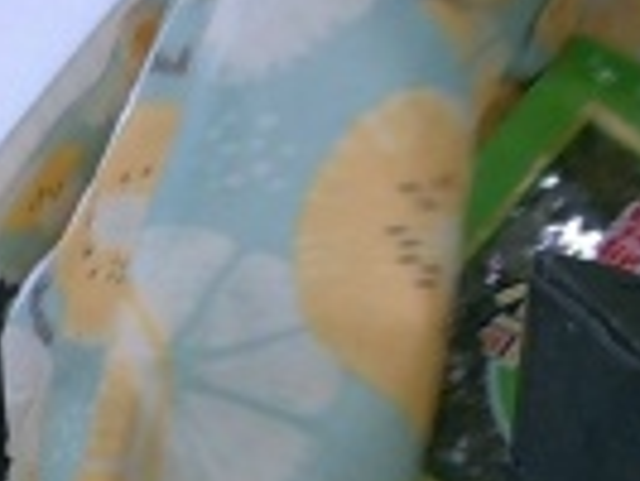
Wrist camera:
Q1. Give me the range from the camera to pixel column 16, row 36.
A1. About 11.6 inches.

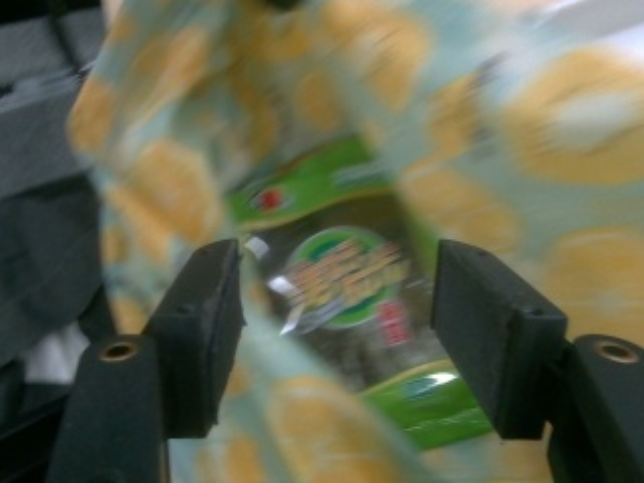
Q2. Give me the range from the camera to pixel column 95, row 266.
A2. About 11.6 inches.

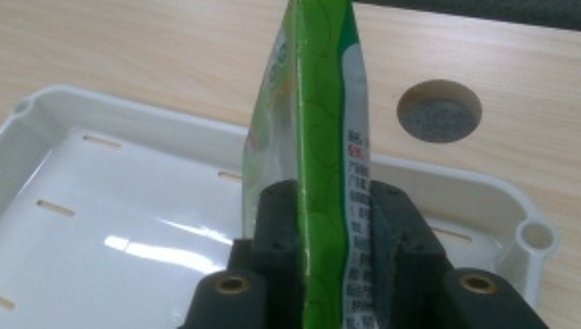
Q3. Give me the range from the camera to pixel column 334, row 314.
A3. About 3.1 inches.

